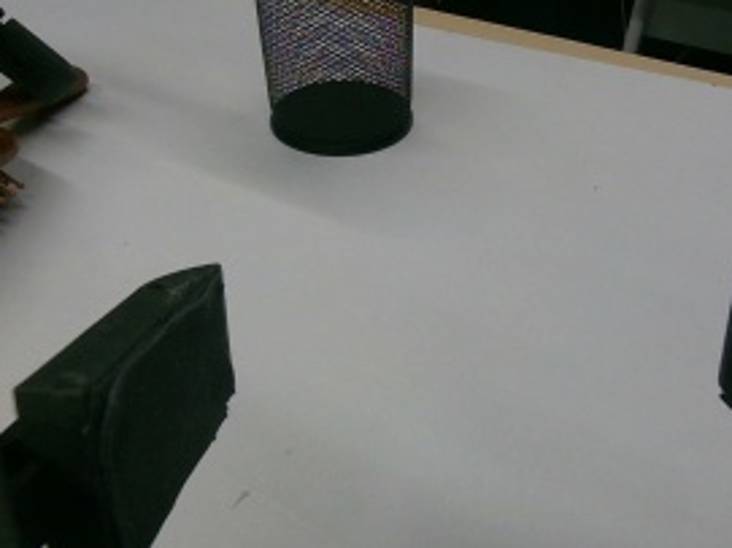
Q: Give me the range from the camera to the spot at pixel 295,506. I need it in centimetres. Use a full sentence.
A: The estimated depth of the spot at pixel 295,506 from the camera is 17.6 centimetres.
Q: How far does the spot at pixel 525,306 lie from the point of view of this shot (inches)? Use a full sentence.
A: The estimated depth of the spot at pixel 525,306 from the camera is 9.1 inches.
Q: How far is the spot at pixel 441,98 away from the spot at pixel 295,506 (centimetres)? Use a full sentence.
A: The real-world distance between the spot at pixel 441,98 and the spot at pixel 295,506 is approximately 27.4 centimetres.
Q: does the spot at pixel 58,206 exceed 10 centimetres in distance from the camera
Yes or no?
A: Yes.
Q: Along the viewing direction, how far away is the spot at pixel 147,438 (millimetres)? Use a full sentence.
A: In this image, the depth of the spot at pixel 147,438 is roughly 71 millimetres.
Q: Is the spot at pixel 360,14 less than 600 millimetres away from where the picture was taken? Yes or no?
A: Yes.
